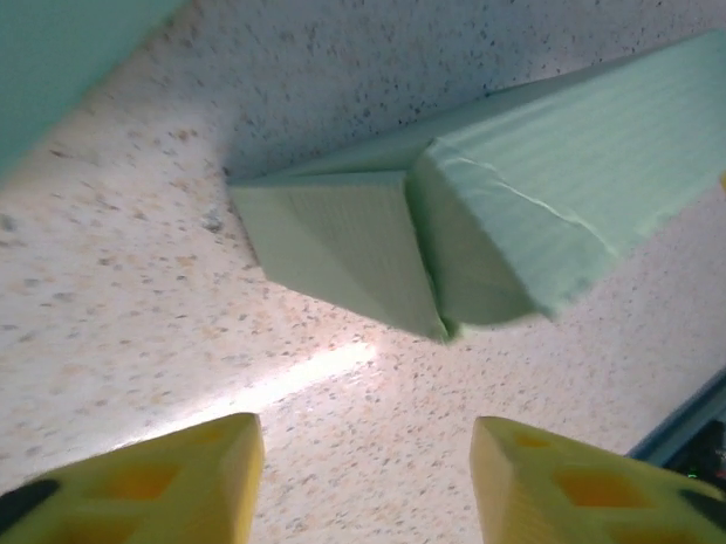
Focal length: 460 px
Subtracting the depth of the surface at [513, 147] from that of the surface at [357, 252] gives 21 millimetres.
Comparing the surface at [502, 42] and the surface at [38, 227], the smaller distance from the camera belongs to the surface at [38, 227].
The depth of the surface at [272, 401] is 201 millimetres.
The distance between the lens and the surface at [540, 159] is 98 millimetres.
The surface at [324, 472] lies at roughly 223 millimetres from the camera.
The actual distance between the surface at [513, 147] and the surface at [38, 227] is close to 145 millimetres.
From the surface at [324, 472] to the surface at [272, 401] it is 51 millimetres.
